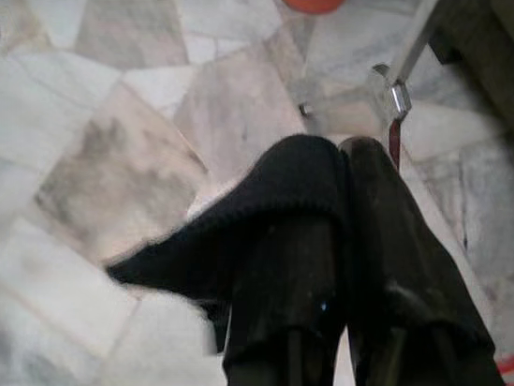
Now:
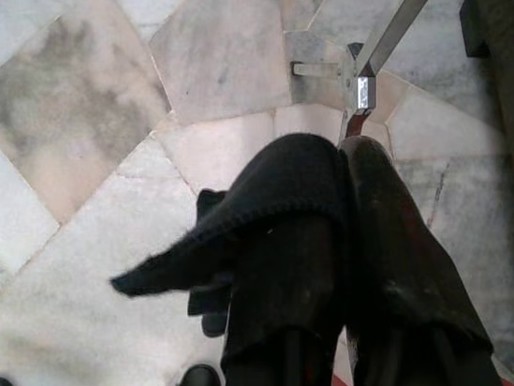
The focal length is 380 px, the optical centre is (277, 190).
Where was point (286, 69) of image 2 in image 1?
[296, 113]
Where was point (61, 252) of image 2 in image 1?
[145, 324]
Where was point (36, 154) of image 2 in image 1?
[99, 241]
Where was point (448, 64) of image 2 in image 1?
[429, 74]
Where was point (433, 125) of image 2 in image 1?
[435, 125]
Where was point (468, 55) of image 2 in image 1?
[442, 63]
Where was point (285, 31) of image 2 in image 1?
[285, 82]
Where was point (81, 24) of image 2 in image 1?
[111, 121]
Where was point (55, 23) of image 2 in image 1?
[88, 126]
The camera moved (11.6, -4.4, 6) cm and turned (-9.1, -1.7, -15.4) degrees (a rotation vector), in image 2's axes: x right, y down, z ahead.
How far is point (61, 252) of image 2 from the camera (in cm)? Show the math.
Match in image 1: (145, 324)
Lens distortion: small
With the camera's turn undone = (145, 324) rotated by (9.1, 1.7, 15.4) degrees = (140, 223)
Disparity in x = 140 − 61 = 79 px
Pixels from centre = 140 − 277 = -137 px
Depth = (focal length × move right − pixels from centre × move ahead) ÷ disparity = (380 × 11.6 − (-137) × 6) ÷ 79 = (4408 − (-822)) ÷ 79 = 5230 ÷ 79 = 66.2 cm
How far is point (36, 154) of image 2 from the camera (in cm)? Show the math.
Match in image 1: (99, 241)
Lens distortion: small
With the camera's turn undone = (99, 241) rotated by (9.1, 1.7, 15.4) degrees = (113, 134)
Disparity in x = 113 − 36 = 77 px
Pixels from centre = 113 − 277 = -164 px
Depth = (focal length × move right − pixels from centre × move ahead) ÷ disparity = (380 × 11.6 − (-164) × 6) ÷ 77 = (4408 − (-984)) ÷ 77 = 5392 ÷ 77 = 70.0 cm
